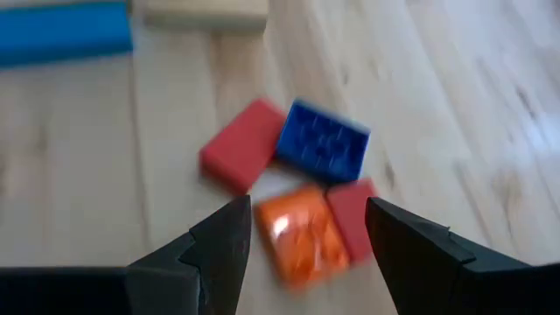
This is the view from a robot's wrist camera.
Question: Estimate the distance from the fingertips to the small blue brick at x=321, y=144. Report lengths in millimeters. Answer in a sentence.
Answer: The straight-line distance between the gripper tips and the small blue brick at x=321, y=144 is 54 millimeters.

